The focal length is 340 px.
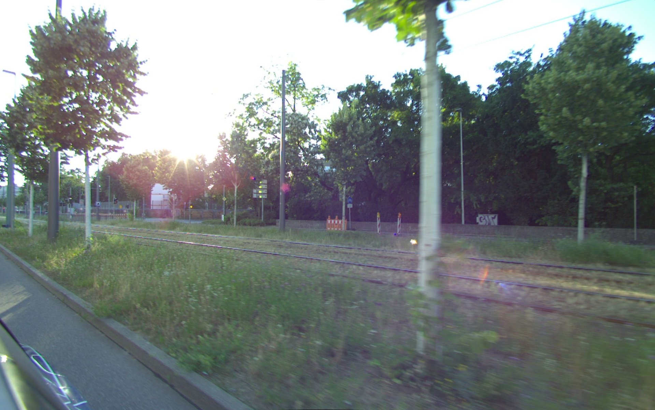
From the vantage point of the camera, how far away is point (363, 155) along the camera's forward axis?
55.7 feet

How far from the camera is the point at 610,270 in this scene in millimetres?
7539

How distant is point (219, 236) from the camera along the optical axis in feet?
61.0

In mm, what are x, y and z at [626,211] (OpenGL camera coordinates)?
(16779, -403, -18786)

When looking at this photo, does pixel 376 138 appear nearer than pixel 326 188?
Yes

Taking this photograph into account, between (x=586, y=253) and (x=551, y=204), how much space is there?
14565mm

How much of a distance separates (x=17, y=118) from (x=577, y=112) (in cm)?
2184

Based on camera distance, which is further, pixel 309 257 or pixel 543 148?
pixel 543 148

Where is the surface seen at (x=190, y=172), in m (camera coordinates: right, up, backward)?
(-12.24, 2.88, -31.68)

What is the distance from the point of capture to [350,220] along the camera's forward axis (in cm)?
3294

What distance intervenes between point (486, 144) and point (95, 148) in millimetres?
24618

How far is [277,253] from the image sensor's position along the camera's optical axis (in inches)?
418

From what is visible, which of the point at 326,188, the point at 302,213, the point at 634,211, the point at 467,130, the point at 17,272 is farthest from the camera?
the point at 326,188

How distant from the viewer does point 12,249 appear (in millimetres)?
12172

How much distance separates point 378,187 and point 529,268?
2315cm

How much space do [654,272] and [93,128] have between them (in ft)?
44.0

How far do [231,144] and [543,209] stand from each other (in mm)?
21192

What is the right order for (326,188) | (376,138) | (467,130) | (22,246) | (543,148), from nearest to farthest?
(22,246)
(376,138)
(543,148)
(467,130)
(326,188)

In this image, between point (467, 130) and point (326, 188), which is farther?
point (326, 188)

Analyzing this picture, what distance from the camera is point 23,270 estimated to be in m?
8.36

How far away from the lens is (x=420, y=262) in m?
8.64

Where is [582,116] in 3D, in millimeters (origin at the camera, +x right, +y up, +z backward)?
(7749, 2520, -10135)

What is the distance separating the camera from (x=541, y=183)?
2133 centimetres
